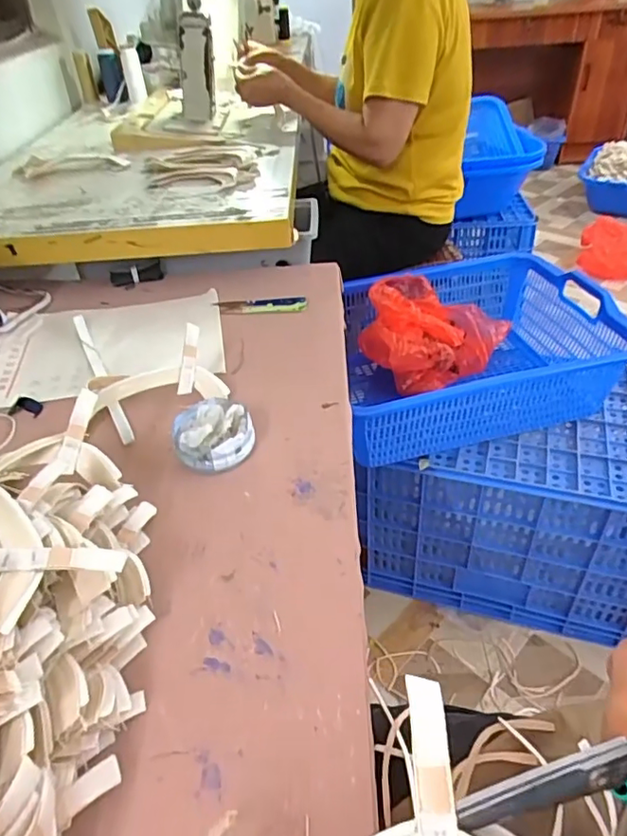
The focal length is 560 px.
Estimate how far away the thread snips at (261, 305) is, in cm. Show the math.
Opposite edges: (219, 309), (307, 304)
True size ~ 11.1 cm
Size in the image = sqrt((307 - 219)**2 + (309 - 304)**2) = 88 px
Depth = focal length * true size / size in the image = 560 * 11.1 / 88 = 70.6 cm
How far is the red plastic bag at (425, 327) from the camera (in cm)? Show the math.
Opposite edges: (368, 292), (490, 358)
True size ~ 25.8 cm
Size in the image = sqrt((490 - 368)**2 + (358 - 292)**2) = 139 px
Depth = focal length * true size / size in the image = 560 * 25.8 / 139 = 103.9 cm
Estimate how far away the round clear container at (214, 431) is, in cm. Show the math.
Opposite edges: (172, 436), (255, 436)
True size ~ 7.4 cm
Size in the image = 255 - 172 = 83 px
Depth = focal length * true size / size in the image = 560 * 7.4 / 83 = 49.9 cm
